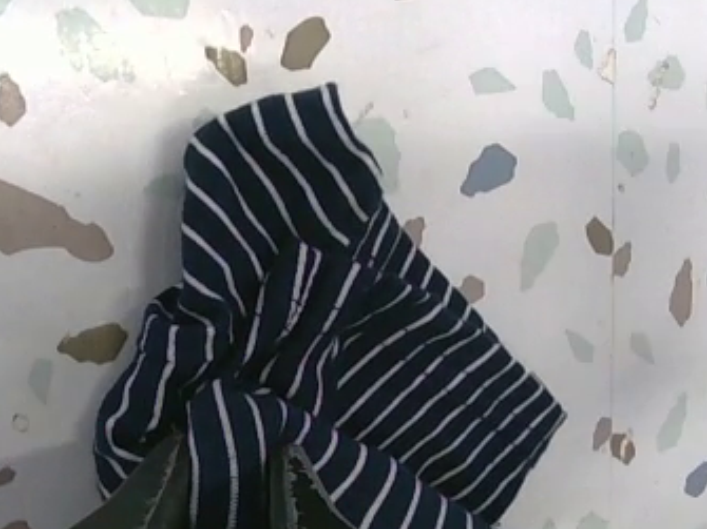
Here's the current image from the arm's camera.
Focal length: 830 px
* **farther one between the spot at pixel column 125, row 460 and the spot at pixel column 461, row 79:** the spot at pixel column 461, row 79
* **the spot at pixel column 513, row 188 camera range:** 21.7cm
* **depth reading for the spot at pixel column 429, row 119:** 19.8cm
